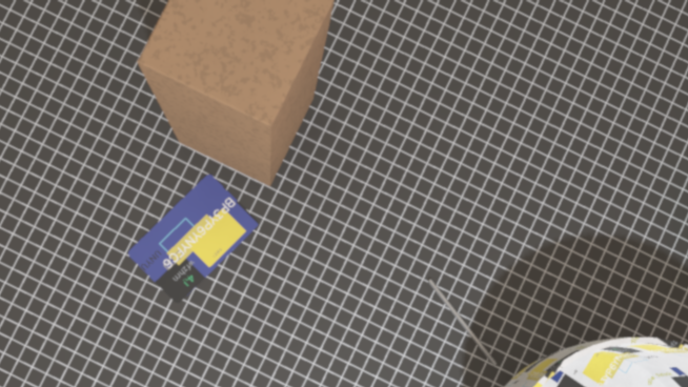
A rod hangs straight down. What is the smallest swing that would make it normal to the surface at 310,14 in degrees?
~0°
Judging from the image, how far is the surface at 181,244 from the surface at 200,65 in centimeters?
~21.0 cm
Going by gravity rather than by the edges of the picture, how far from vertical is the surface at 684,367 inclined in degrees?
~7°
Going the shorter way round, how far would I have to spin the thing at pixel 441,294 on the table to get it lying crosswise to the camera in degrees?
~52°
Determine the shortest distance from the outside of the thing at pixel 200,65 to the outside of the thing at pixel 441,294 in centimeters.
~13.8 cm
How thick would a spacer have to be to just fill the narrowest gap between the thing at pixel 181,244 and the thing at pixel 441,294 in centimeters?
~13.4 cm
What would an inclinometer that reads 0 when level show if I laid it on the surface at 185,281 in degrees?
~0°
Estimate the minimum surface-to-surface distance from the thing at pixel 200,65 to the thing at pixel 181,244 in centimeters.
~1.1 cm
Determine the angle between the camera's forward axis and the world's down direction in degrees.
~10°
